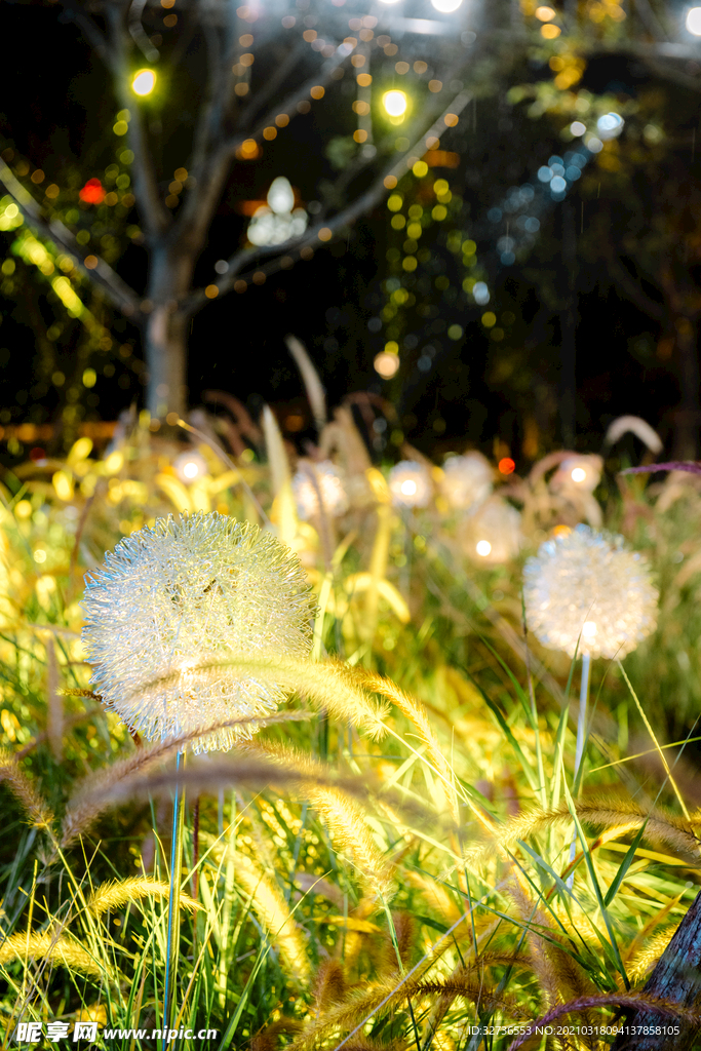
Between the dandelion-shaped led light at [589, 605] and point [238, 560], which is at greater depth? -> The dandelion-shaped led light at [589, 605]
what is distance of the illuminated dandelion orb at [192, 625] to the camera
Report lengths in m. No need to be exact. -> 1.1 m
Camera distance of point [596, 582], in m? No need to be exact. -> 1.6 m
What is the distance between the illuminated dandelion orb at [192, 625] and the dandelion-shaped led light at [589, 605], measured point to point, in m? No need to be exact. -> 0.7 m
